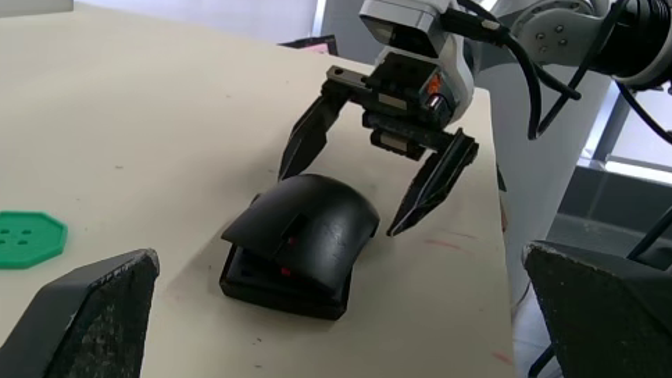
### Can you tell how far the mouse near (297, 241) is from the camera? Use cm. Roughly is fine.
25 cm

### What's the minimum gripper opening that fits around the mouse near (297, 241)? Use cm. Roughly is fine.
6 cm

